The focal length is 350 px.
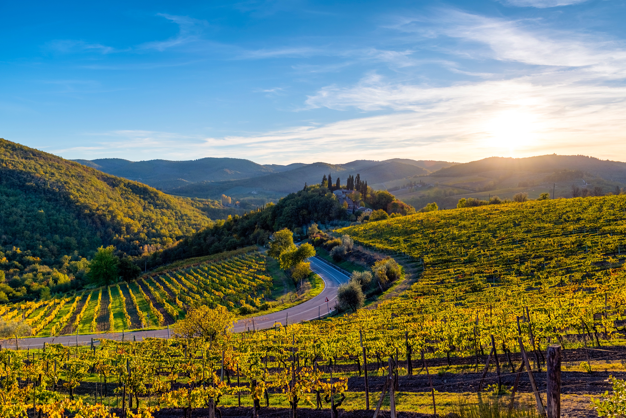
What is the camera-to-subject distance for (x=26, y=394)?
15.8 m

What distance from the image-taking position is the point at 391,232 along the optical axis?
77188 mm

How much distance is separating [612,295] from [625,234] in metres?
31.5

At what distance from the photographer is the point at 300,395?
14688 mm

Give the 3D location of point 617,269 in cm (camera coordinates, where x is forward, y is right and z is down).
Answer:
(3328, 2858, 566)

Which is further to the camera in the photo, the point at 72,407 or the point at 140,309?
the point at 140,309

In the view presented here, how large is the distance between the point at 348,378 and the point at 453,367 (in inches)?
229

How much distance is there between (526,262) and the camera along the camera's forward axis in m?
43.5

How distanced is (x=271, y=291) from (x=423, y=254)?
25.6 m

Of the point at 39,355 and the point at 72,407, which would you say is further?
the point at 39,355

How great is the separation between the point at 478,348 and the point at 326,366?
9837 millimetres

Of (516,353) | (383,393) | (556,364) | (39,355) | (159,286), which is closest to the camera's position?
(556,364)

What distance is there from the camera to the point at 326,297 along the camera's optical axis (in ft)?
163

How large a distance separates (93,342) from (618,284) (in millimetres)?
49503

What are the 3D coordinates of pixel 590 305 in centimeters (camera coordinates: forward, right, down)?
(2102, 1648, 572)

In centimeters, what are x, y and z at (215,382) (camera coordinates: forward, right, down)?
(1541, -426, 752)

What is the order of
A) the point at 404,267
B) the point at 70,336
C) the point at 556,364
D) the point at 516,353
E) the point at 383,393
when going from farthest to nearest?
1. the point at 404,267
2. the point at 70,336
3. the point at 516,353
4. the point at 383,393
5. the point at 556,364

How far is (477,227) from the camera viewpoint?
2655 inches

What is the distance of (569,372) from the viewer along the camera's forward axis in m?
14.8

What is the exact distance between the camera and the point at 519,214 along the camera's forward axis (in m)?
70.8

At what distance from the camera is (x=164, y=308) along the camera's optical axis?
53.0 m

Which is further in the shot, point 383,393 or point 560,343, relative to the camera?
point 560,343

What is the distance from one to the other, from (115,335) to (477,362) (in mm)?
38758
